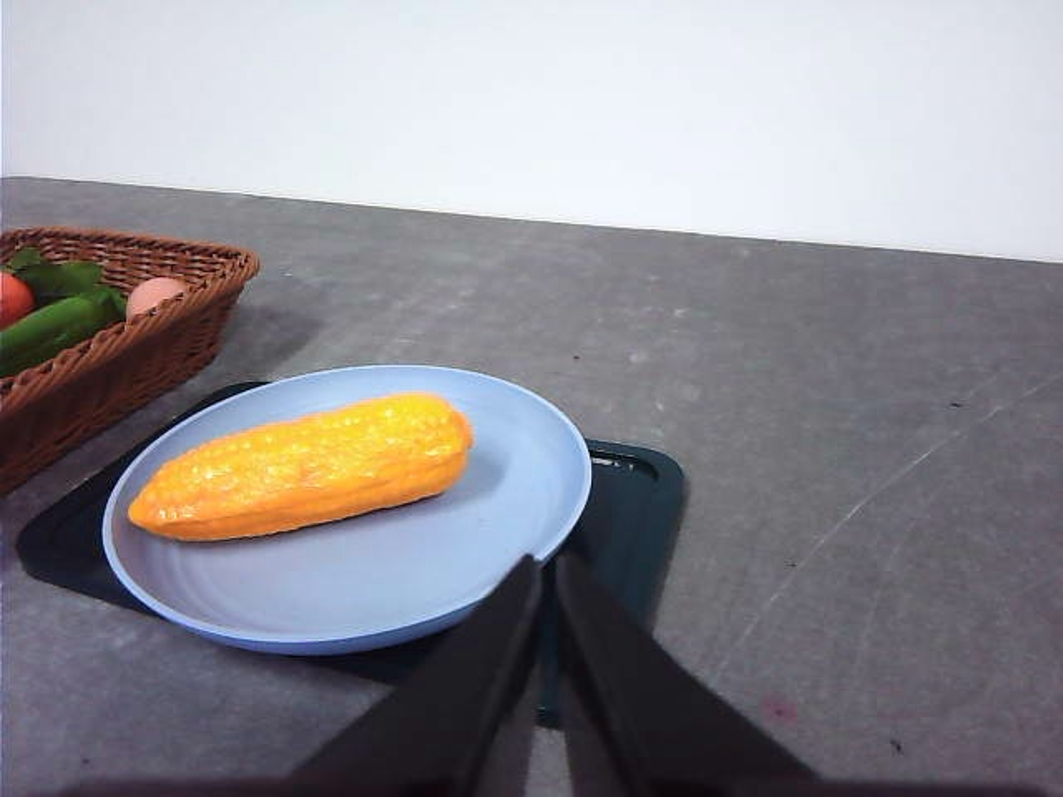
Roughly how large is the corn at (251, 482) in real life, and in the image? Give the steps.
Physical size ≈ 13.8 cm
Edges: (129, 511), (470, 432)
Size in pixels = √((470 - 129)² + (511 - 432)²) = 350 px
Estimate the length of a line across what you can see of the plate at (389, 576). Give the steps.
Physical size ≈ 18.8 cm
Edges: (106, 553), (590, 465)
Size in pixels = √((590 - 106)² + (553 - 465)²) = 492 px
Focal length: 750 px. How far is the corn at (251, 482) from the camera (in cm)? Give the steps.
Distance = focal length · physical size / size in pixels = 750 · 13.8 / 350 = 29.6 cm
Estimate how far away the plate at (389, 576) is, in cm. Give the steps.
Distance = focal length · physical size / size in pixels = 750 · 18.8 / 492 = 28.7 cm
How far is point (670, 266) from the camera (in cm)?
62.6
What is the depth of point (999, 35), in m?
0.562
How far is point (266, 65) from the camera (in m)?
0.719
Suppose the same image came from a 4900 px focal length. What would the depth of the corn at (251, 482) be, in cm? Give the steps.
Distance = focal length · physical size / size in pixels = 4900 · 13.8 / 350 = 193.2 cm
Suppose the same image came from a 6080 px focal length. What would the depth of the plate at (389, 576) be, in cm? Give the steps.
Distance = focal length · physical size / size in pixels = 6080 · 18.8 / 492 = 232.3 cm
